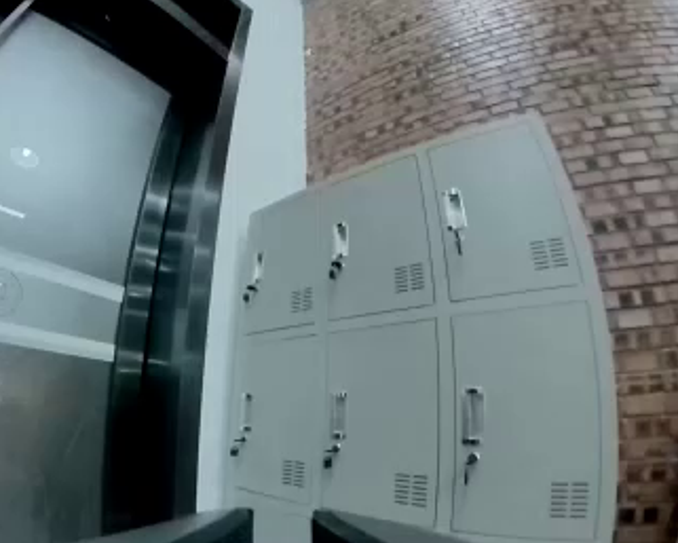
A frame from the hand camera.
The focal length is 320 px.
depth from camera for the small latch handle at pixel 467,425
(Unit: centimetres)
54.6 centimeters
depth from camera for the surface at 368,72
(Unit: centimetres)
183.3 centimeters
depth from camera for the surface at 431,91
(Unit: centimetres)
154.5 centimeters
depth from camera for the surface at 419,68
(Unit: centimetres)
165.5 centimeters
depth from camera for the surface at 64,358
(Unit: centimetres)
63.4 centimeters
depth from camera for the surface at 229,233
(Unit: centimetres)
105.0 centimeters
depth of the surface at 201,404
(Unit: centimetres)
75.7 centimeters
